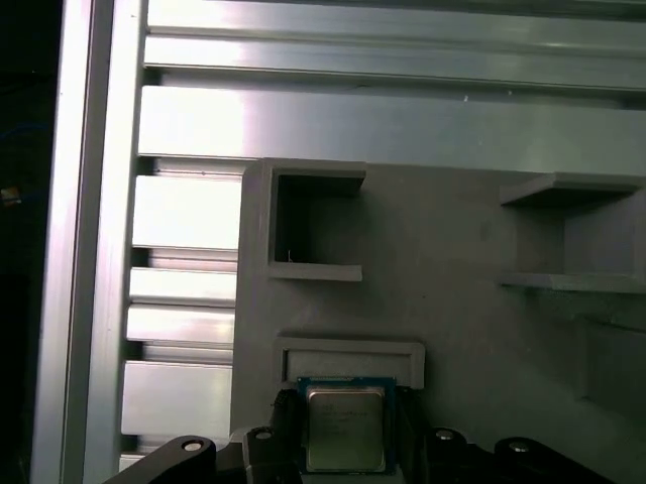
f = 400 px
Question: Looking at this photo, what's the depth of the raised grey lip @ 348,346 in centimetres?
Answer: Approx. 15.4 centimetres

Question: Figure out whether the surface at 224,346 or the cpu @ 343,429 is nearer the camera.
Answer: The cpu @ 343,429

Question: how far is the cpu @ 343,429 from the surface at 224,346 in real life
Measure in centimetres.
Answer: Approx. 6.2 centimetres

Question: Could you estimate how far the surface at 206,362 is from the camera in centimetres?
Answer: Approx. 17.2 centimetres

